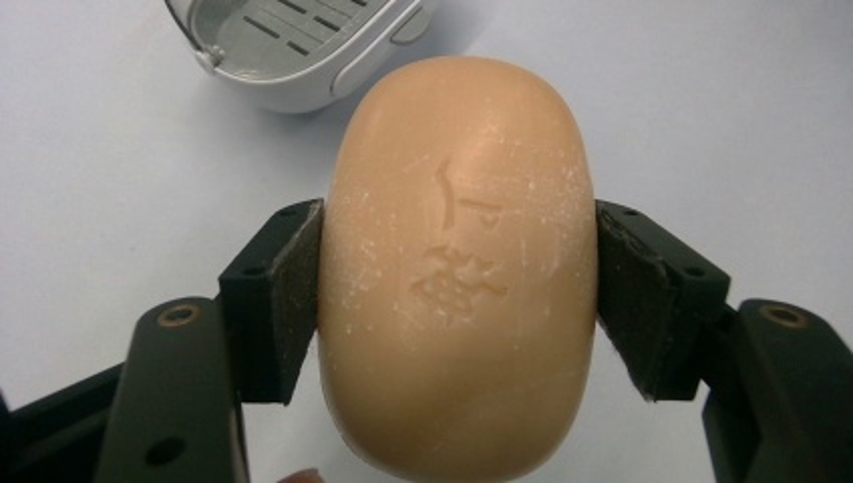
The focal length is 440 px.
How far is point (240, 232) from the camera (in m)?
0.200
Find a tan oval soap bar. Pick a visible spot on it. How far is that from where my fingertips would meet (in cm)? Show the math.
Where the fingertips would meet: pixel (446, 222), depth: about 10.8 cm
Tan oval soap bar: pixel (457, 254), depth: about 7.4 cm
Forward = object depth - fingertip depth = 7.4 - 10.8 = -3.4 cm
Right of the fingertips: about 0.1 cm
Down from the fingertips: about 0.7 cm
Total distance = sqrt(forward^2 + right^2 + down^2) = sqrt((-3.4)^2 + 0.1^2 + 0.7^2) = 3.5 cm
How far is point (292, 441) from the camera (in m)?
0.180
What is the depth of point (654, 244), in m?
0.080
